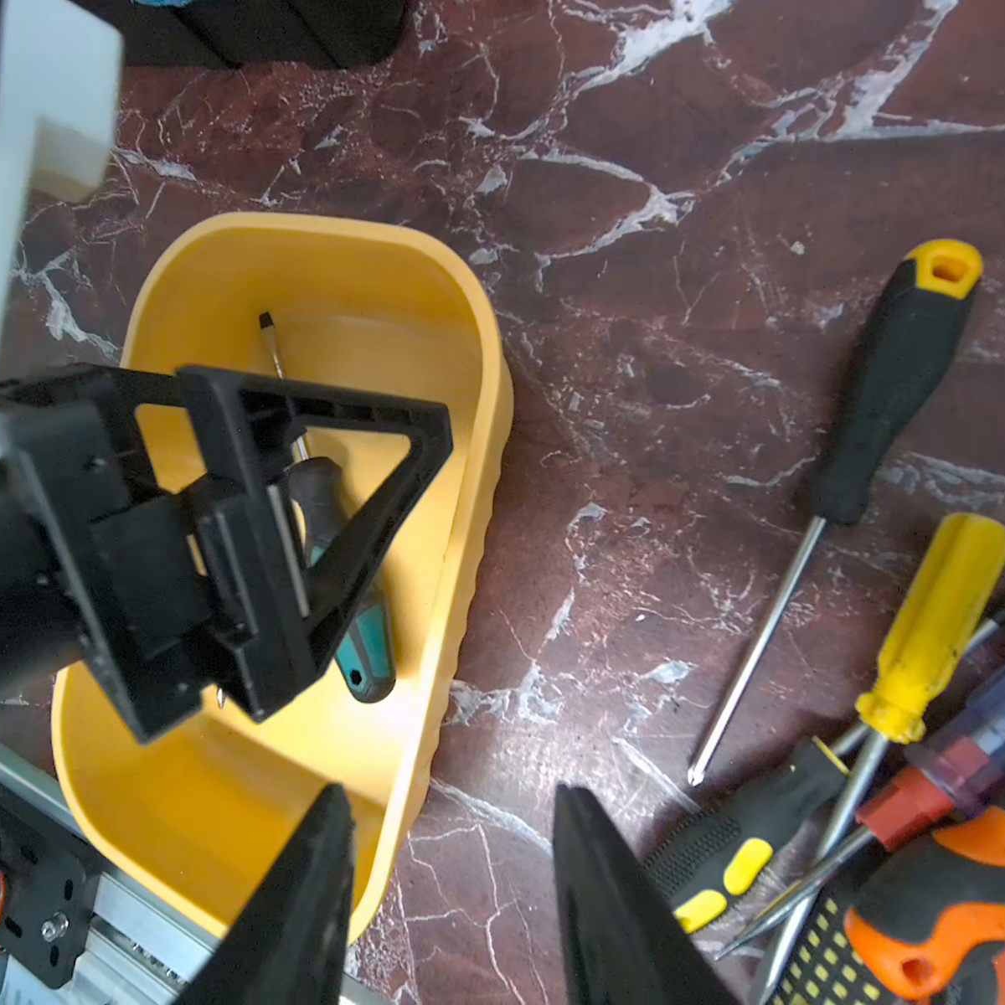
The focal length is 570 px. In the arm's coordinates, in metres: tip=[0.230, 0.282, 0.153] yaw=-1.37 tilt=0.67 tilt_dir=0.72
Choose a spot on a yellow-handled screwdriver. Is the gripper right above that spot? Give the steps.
Yellow-handled screwdriver: pixel (956, 580)
Going straight down, the gripper lands at: (577, 668)
Gap right in the picture ≈ 0.116 m
Gap up in the picture ≈ 0.035 m
Picture right, in the arm's axes = (cos(yaw), sin(yaw)) = (cos(-1.37), sin(-1.37)) = (0.199, -0.980)
Picture up, in the arm's axes = (-sin(yaw), cos(yaw)) = (0.980, 0.199)
Move = gap right · picture right + gap up · picture up = 0.116 · (0.199, -0.980) + 0.035 · (0.980, 0.199) = (0.057, -0.107) m
Target = tip + move = (0.230, 0.282) + (0.057, -0.107) = (0.287, 0.175) m
Length of the move = √(0.057² + (-0.107)²) = 0.121 m
Lined up (within 0.02 m)? 0.121 ≥ 0.02, so no
